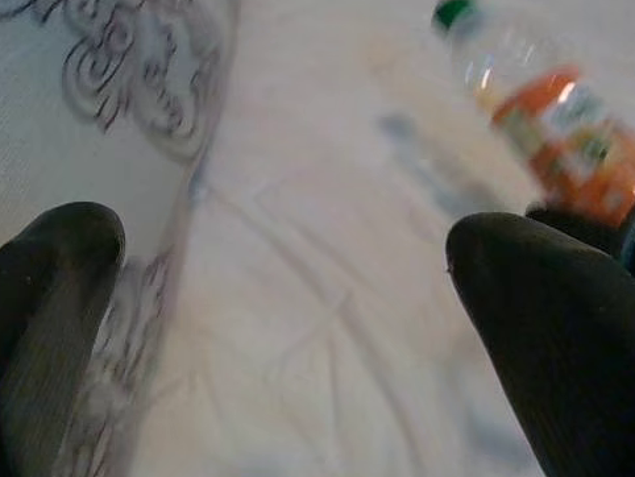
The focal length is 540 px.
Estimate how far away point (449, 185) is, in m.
0.40
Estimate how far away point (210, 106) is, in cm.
24.8
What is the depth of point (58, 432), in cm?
7.6
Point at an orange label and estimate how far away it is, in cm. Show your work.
Position in the image: (593, 164)
Edges: (519, 91), (634, 204)
Span in the image = √((634 − 519)² + (204 − 91)²) = 161 px
Actual span ≈ 9.3 cm
Distance = focal length × actual span ÷ span in the image = 540 × 9.3 ÷ 161 = 31.2 cm
